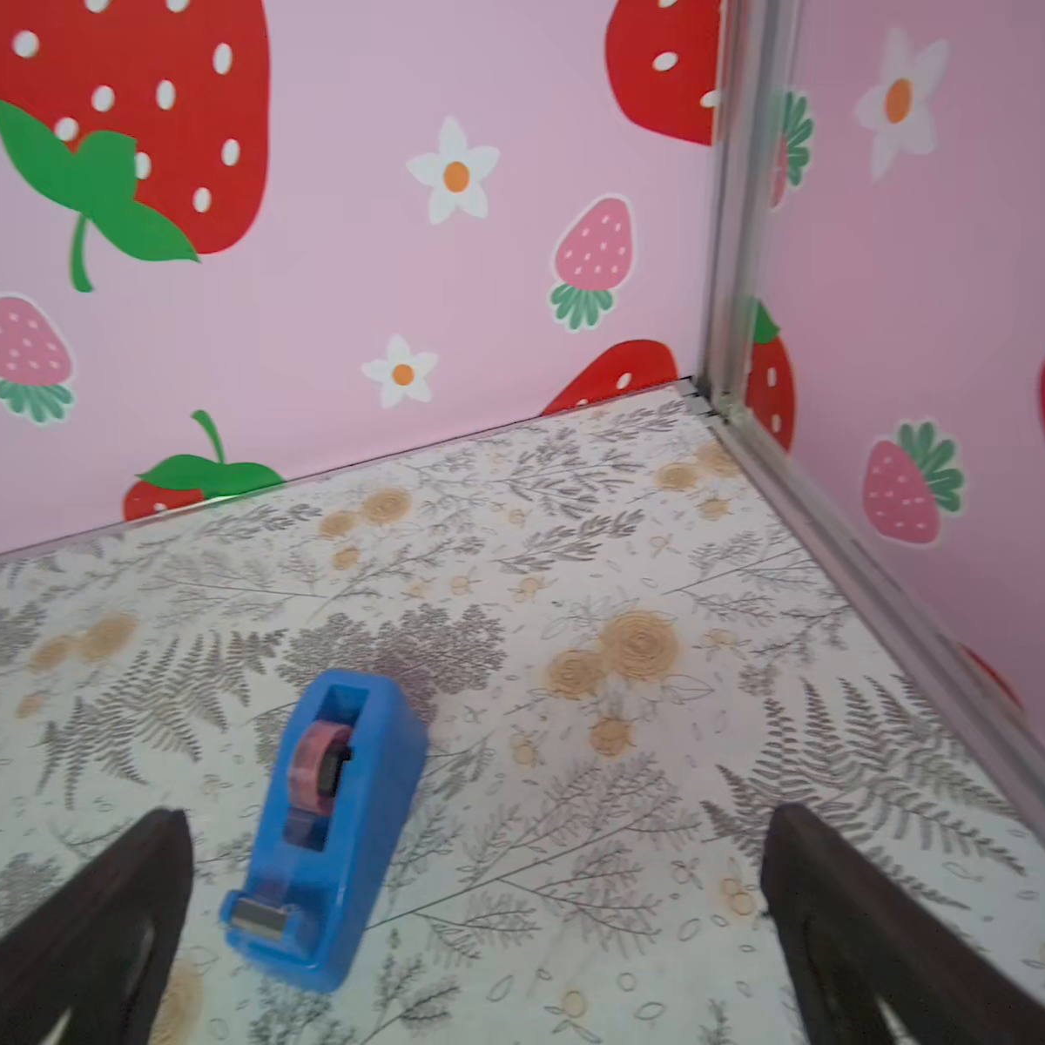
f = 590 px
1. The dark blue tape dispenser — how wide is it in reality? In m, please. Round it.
0.06
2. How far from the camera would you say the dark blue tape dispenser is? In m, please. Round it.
0.27
